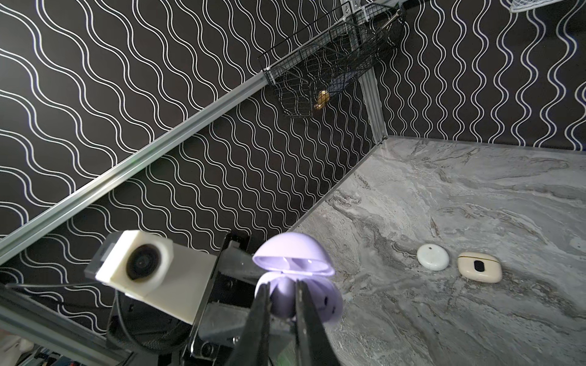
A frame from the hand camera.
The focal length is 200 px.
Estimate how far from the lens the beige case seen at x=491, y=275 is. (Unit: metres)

Looks like 0.325m.

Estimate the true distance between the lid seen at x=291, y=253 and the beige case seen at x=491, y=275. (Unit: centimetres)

Around 40.8cm, point to point.

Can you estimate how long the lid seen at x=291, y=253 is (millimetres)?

39mm end to end.

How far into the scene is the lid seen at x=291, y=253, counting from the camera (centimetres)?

Roughly 10.6cm from the viewpoint.

